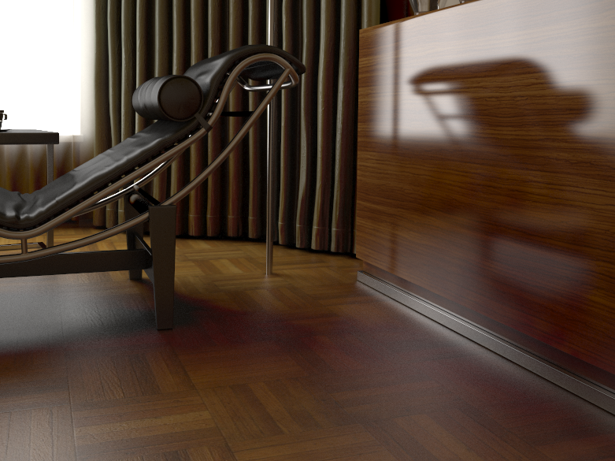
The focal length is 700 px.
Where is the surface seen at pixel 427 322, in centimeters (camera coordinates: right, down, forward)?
(35, 26, 206)

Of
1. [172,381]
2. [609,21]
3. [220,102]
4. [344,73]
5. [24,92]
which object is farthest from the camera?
[24,92]

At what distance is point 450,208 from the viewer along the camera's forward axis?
1.94 metres

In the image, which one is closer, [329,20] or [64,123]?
[329,20]

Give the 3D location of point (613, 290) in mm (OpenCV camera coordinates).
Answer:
(604, 115, 1420)

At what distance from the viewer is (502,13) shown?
1664mm

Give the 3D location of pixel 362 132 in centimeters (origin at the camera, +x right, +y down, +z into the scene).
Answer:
(19, -34, 242)

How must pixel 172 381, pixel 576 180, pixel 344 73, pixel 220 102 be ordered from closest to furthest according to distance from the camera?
pixel 576 180 → pixel 172 381 → pixel 220 102 → pixel 344 73

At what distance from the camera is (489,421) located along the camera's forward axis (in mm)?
1425

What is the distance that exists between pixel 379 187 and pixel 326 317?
0.50 meters

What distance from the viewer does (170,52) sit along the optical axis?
3246mm

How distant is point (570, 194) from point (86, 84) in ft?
8.86

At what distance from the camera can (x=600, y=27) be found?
139cm

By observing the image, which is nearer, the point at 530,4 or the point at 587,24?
the point at 587,24

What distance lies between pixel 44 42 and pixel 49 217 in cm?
194

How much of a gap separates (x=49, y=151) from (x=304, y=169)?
3.48 feet

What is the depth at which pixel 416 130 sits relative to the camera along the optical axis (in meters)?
2.08

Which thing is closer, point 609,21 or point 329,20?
point 609,21

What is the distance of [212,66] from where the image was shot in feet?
6.53

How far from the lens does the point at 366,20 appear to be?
2.79m

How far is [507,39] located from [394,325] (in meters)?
0.85

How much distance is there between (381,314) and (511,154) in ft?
2.24

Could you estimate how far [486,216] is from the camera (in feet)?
5.88
